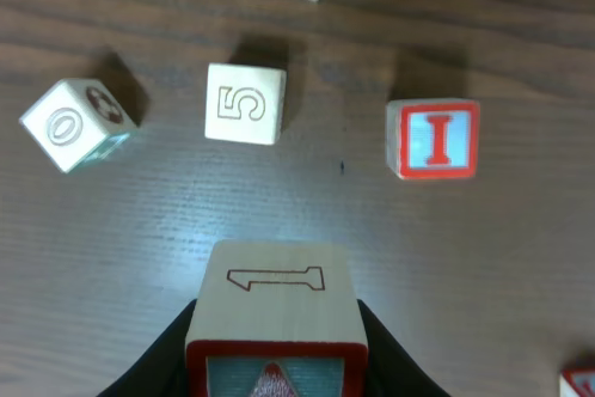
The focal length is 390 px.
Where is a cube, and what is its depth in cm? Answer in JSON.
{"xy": [433, 127], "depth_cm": 15.1}
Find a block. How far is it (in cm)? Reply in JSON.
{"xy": [77, 122], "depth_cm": 16.7}
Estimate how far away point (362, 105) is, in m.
0.181
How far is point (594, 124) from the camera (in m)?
0.172
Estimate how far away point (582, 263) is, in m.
0.188
